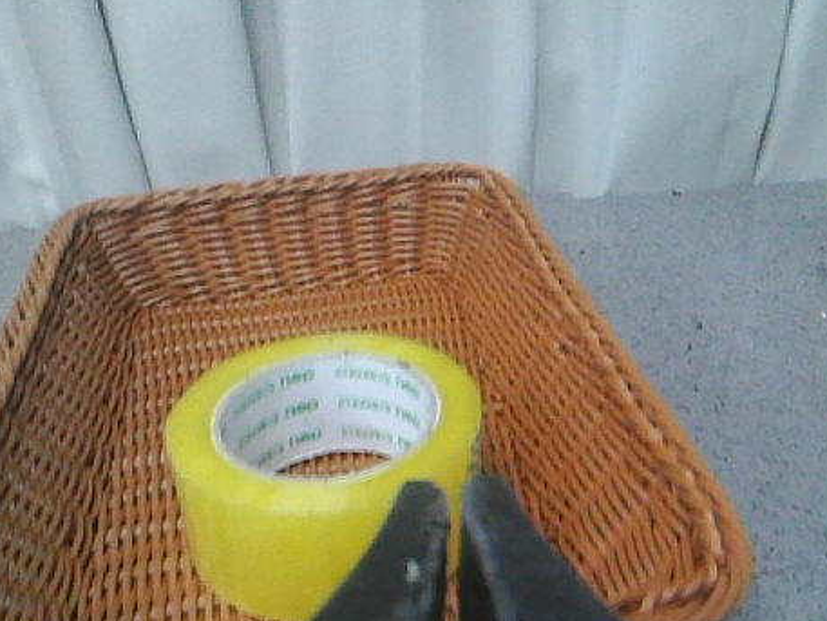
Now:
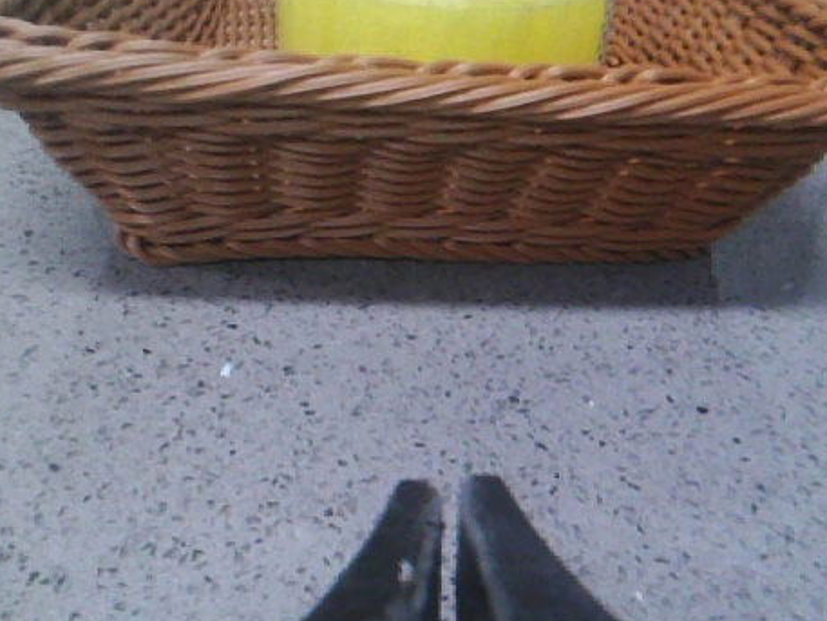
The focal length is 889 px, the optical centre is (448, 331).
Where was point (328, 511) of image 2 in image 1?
out of view
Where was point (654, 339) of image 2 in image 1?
out of view
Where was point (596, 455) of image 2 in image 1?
out of view
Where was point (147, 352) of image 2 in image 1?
out of view
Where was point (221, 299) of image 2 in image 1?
out of view
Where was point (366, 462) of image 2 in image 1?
out of view
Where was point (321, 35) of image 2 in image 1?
[217, 527]
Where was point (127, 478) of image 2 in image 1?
out of view
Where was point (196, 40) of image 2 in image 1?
[107, 441]
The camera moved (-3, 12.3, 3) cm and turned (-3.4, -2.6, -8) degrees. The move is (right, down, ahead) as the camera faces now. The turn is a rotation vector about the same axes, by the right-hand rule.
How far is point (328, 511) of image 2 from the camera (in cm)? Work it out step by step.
In image 1: out of view, so can't triangulate
Depth by eye ≈ 17.9 cm
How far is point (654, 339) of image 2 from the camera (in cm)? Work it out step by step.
In image 1: out of view, so can't triangulate
Depth by eye ≈ 23.6 cm
